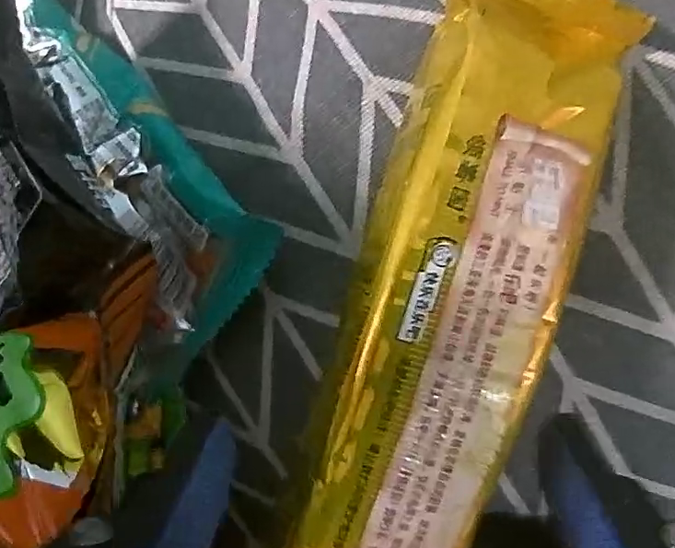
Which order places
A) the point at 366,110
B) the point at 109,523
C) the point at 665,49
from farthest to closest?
the point at 366,110
the point at 665,49
the point at 109,523

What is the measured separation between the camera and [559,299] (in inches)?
3.62

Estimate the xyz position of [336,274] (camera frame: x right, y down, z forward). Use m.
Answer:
(0.000, 0.000, 0.146)

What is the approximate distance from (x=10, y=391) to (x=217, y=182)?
7.6cm

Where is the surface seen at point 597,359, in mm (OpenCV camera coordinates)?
(61, 20, 123)

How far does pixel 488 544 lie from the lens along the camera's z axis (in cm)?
12.4

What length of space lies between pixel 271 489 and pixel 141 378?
0.051m

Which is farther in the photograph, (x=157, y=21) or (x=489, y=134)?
(x=157, y=21)

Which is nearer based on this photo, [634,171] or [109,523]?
[109,523]

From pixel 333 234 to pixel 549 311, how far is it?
68 mm

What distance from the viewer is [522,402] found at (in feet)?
0.302

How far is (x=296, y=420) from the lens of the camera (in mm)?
156

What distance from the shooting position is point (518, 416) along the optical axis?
3.64 inches

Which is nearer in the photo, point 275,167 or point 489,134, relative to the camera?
point 489,134

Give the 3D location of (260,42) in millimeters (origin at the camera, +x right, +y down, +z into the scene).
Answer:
(-22, -64, 149)

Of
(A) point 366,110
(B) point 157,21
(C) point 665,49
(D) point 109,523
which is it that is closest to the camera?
(D) point 109,523

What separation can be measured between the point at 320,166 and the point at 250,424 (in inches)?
3.02

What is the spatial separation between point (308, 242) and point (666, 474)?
11.0 centimetres

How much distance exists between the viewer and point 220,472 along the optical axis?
10.9 centimetres

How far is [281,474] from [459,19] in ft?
0.426

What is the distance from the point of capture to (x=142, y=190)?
0.479 ft

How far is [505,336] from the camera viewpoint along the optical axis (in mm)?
91

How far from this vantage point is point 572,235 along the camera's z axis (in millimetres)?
91
